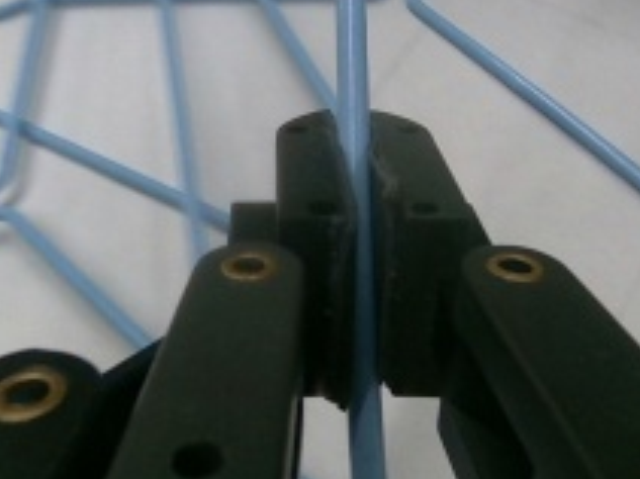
Depth reading at the point at (x=438, y=50)? Round it. Use a full sentence.
=> The point at (x=438, y=50) is at a depth of 21 cm.
Let me know the depth of the point at (x=483, y=92). Round it. Use a full sentence.
=> The distance between the camera and the point at (x=483, y=92) comes out to 20 cm.
I want to know how far the point at (x=68, y=241) is from the camera. Round it. Use a full sentence.
=> Relative to the camera, the point at (x=68, y=241) sits at a depth of 19 cm.
Which one's nearer, the point at (x=386, y=256) or the point at (x=134, y=244)? Use a full sentence.
=> The point at (x=386, y=256) and the point at (x=134, y=244) differ in depth, and the closer of them is the point at (x=386, y=256).
From the camera, how far is the point at (x=101, y=310)? Round it. Use a full sentence.
=> The depth of the point at (x=101, y=310) is 18 cm.
How far away does the point at (x=204, y=144) sit from the point where this was shot? Round it. Use a full sentence.
=> The point at (x=204, y=144) is at a depth of 20 cm.
How far do you reckon the point at (x=483, y=92) is from the point at (x=386, y=256)? Round it. Use a full sentence.
=> The direct distance between the point at (x=483, y=92) and the point at (x=386, y=256) works out to 13 cm.
